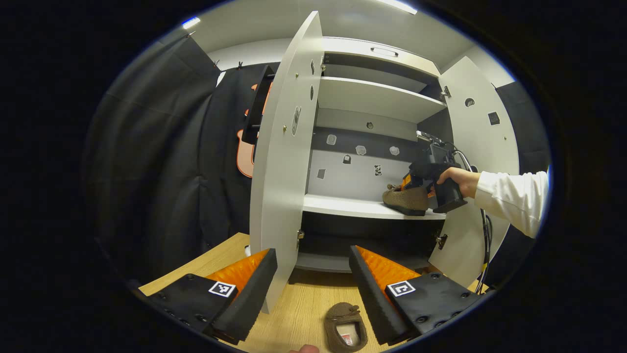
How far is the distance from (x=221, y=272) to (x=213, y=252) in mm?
716

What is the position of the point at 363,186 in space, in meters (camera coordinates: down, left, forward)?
(0.043, -0.237, 0.713)

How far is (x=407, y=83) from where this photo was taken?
0.544 meters

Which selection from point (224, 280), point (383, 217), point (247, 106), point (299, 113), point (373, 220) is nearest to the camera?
point (224, 280)

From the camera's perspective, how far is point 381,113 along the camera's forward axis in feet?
2.142

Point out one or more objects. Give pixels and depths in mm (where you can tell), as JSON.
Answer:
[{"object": "sleeve", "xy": [514, 199]}, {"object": "wooden floor", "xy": [303, 299]}, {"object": "white shoe cabinet", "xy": [372, 98], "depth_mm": 539}, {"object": "fuzzy brown shoe", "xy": [346, 327]}, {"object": "cable", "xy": [487, 240]}]

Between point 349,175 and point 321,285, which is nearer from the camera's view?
point 321,285

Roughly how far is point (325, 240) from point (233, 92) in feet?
4.169

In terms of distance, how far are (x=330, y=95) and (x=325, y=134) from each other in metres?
0.207

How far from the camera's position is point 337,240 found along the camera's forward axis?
63.0 centimetres

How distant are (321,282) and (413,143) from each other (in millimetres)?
841

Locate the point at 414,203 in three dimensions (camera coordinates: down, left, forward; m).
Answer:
(0.076, -0.275, 0.357)

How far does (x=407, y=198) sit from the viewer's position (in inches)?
15.22

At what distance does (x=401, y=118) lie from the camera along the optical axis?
65.8cm

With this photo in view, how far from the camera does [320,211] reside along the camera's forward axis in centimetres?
41.7

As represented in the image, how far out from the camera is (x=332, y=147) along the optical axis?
71.0 centimetres

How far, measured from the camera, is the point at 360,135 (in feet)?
2.279

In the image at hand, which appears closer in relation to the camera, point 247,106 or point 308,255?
point 308,255
